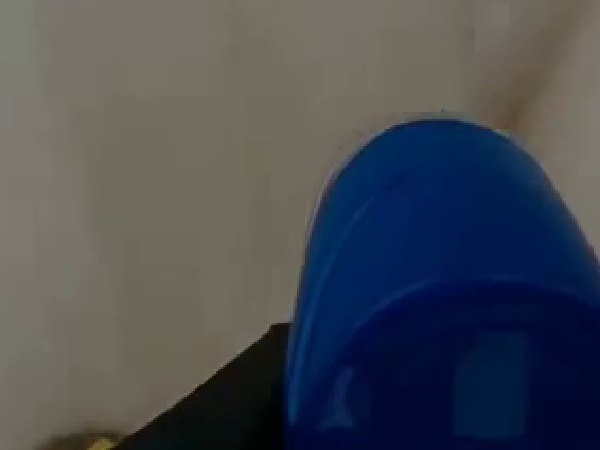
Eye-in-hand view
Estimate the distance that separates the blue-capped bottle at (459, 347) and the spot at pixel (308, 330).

roughly 0.020 meters

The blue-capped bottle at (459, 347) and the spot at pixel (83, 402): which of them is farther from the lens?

the spot at pixel (83, 402)

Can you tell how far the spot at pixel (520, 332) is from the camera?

roughly 0.071 meters

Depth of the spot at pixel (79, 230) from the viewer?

roughly 0.227 meters

